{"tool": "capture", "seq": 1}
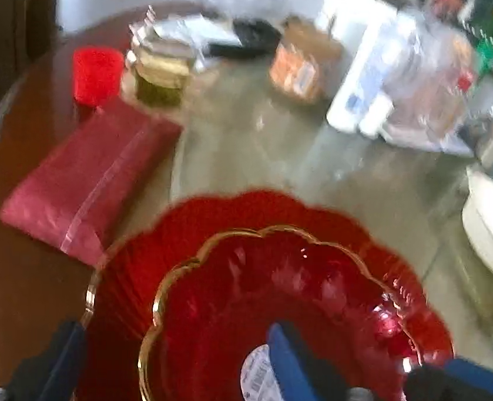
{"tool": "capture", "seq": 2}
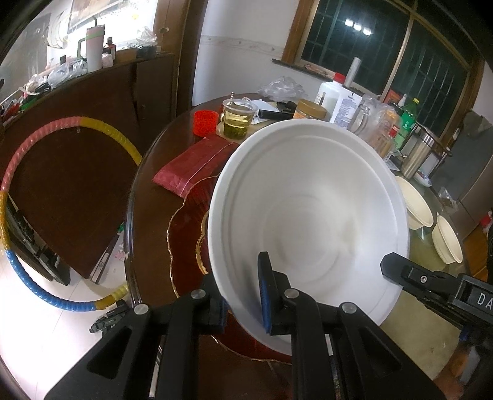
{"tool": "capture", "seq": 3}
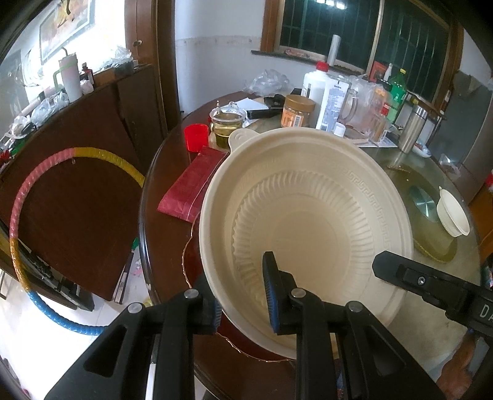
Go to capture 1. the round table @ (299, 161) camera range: 36.9 centimeters
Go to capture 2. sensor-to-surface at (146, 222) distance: 22.5 centimeters
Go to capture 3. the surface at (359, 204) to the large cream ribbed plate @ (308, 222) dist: 4.6 centimeters
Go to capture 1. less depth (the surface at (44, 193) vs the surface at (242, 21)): the surface at (44, 193)
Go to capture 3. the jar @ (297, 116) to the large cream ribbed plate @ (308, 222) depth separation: 22.3 centimeters
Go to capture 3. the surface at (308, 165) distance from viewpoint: 13.1 centimeters
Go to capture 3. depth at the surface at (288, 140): 11.7 centimeters
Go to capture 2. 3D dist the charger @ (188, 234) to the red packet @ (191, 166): 16.1 centimeters
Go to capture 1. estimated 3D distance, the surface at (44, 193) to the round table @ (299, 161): 24.5 centimeters
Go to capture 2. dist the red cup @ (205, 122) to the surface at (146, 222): 24.2 centimeters
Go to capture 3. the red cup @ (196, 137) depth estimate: 36.7 centimeters
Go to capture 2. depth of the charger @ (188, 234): 15.0 centimeters
